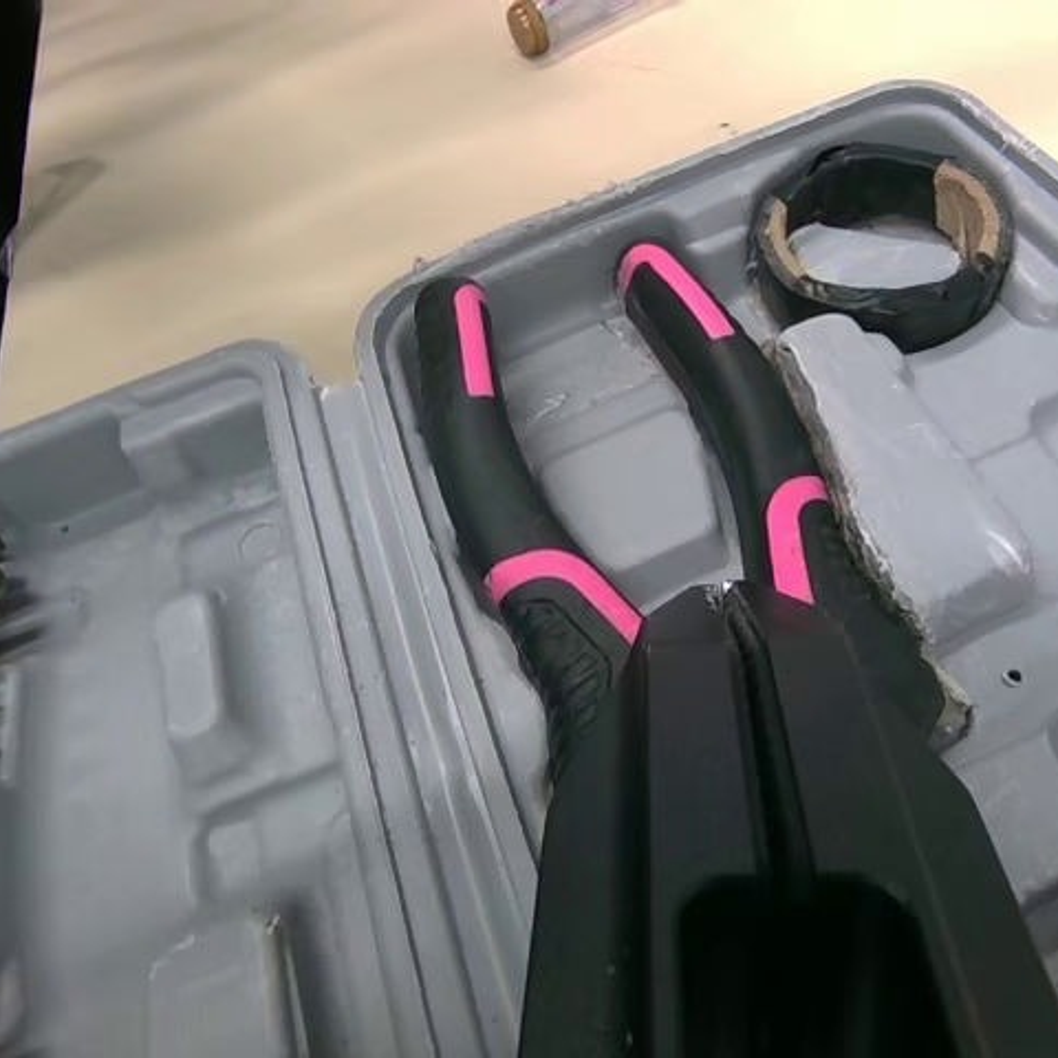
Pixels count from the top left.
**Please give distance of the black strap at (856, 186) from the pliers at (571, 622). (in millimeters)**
101 millimeters

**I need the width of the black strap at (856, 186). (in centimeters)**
4.4 centimeters

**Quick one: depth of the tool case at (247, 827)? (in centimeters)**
11.4 centimeters

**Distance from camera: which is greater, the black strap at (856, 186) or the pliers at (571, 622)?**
the black strap

